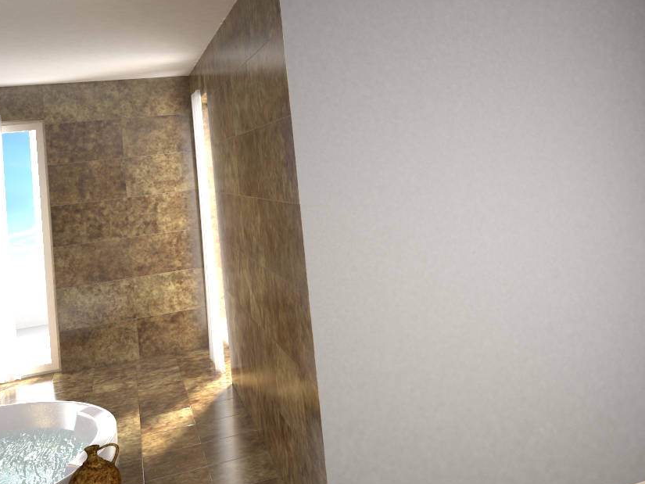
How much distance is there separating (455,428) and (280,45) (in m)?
1.74

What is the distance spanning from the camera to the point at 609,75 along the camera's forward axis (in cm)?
309

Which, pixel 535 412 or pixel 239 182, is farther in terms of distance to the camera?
pixel 239 182

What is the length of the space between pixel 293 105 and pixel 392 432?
1.37 meters

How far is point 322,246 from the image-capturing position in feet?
9.08

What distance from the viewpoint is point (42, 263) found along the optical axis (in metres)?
8.51

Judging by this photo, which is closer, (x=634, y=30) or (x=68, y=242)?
(x=634, y=30)

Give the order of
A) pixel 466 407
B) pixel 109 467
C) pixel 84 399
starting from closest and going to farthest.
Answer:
1. pixel 466 407
2. pixel 109 467
3. pixel 84 399

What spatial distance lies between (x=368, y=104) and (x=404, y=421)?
4.24 ft

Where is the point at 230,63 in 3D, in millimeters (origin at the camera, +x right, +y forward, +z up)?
(-556, 3941, 1053)

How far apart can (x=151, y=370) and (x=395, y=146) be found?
3894mm

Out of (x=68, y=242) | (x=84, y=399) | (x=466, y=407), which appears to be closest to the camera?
(x=466, y=407)

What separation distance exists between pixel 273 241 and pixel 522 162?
123 cm

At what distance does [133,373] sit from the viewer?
5.98 metres

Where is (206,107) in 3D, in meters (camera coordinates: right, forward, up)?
(-1.06, 6.13, 1.22)

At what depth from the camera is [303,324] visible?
115 inches

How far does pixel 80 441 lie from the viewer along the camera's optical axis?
174 inches

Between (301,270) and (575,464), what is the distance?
4.93ft

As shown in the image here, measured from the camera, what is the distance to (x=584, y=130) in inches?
121

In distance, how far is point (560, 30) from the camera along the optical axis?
3.00 meters

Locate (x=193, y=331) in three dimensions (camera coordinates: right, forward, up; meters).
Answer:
(-1.17, 6.50, -0.78)

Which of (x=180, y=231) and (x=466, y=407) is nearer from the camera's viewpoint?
(x=466, y=407)

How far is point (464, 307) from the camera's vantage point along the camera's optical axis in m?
2.97
